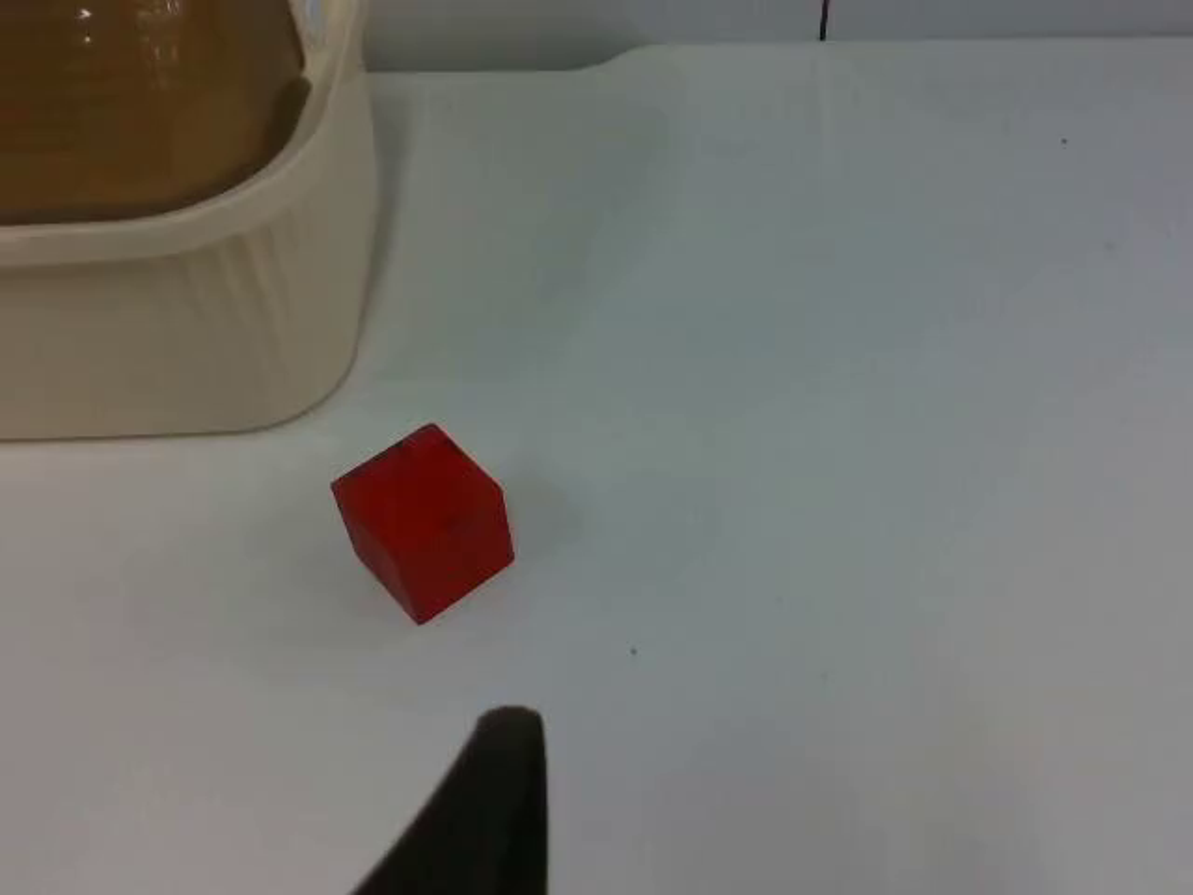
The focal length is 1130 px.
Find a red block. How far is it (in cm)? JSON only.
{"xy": [420, 508], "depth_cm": 42.5}
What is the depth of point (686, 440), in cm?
50.7
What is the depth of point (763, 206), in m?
0.618
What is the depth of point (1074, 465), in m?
0.487
